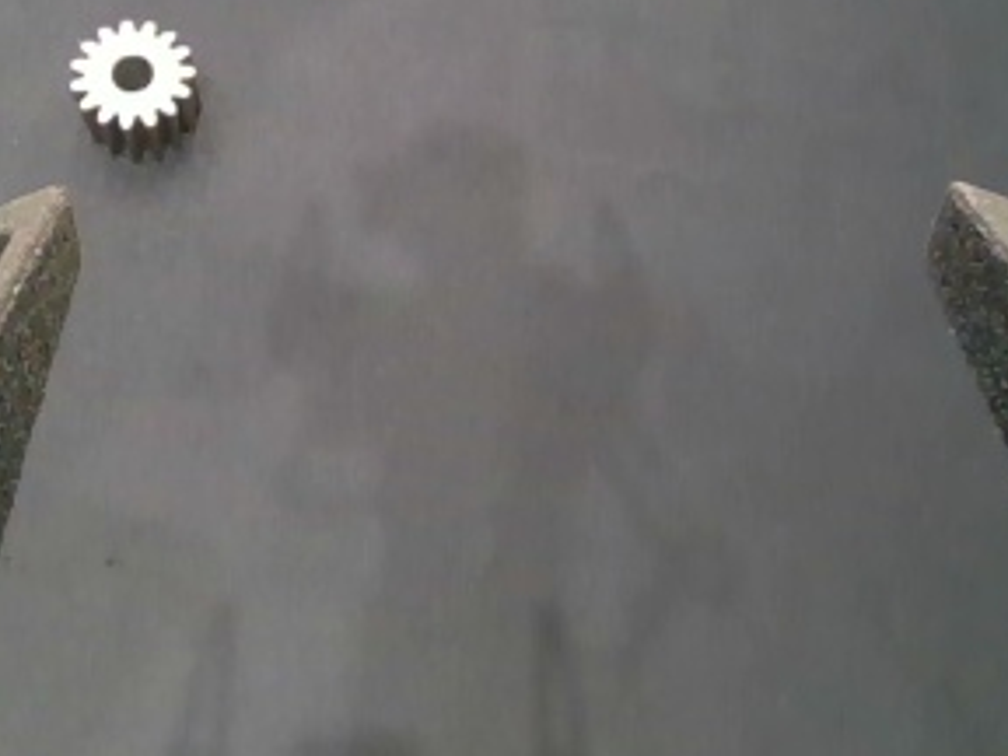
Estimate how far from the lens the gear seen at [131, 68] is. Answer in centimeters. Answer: 39.8 cm
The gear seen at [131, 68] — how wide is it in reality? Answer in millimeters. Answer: 40 mm
